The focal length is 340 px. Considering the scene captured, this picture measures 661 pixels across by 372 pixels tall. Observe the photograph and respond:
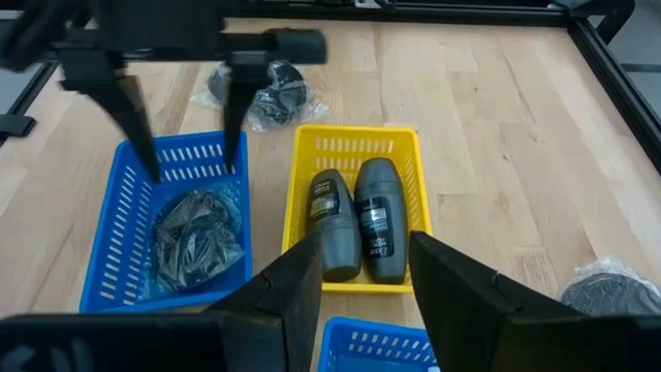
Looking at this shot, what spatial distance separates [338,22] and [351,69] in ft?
0.37

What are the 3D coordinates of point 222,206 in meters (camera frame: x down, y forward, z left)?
(0.016, 0.309, 0.102)

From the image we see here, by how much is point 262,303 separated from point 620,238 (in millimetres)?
393

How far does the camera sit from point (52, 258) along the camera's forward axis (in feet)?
0.97

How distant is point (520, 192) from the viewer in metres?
0.35

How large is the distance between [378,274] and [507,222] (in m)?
0.15

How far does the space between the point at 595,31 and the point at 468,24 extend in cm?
17.8

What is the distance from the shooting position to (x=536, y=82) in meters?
0.45

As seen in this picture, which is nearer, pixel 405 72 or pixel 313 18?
pixel 405 72

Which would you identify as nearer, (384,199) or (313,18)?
(384,199)

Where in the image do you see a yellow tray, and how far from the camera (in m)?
(355, 140), 0.319 m

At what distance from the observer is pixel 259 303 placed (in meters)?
0.06

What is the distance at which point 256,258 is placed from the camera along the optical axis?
0.30 m

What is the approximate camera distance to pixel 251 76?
20.6 cm

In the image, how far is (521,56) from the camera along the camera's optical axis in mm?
474

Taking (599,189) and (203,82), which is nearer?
(599,189)

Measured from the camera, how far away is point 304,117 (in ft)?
1.30

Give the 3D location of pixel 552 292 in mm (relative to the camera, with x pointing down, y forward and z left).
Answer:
(91, 292, -192)
